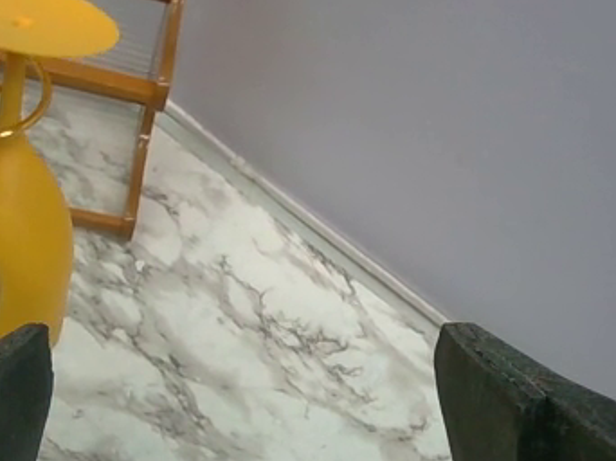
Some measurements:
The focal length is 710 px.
The z-distance from the camera to the spot at x=516, y=204 is 634 millimetres.
The segment joining the spot at x=220, y=144 and the spot at x=380, y=310 has a length of 248 millimetres.
The spot at x=305, y=271 appears at a camera distance of 719 millimetres.
Of the spot at x=163, y=397 and the spot at x=380, y=310, the lower depth value goes to the spot at x=163, y=397.
The z-distance from the camera to the spot at x=76, y=121 is 717 millimetres.
